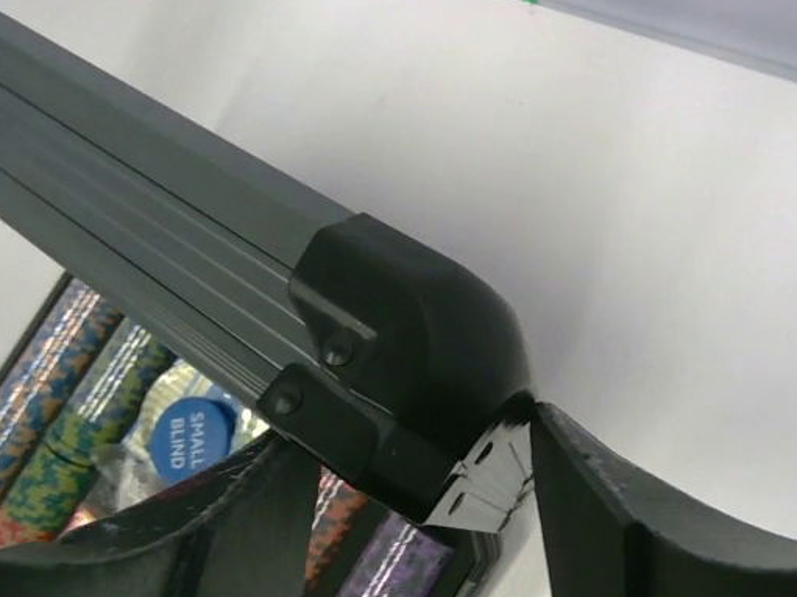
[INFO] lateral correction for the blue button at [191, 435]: left
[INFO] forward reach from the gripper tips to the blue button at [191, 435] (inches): 3.5
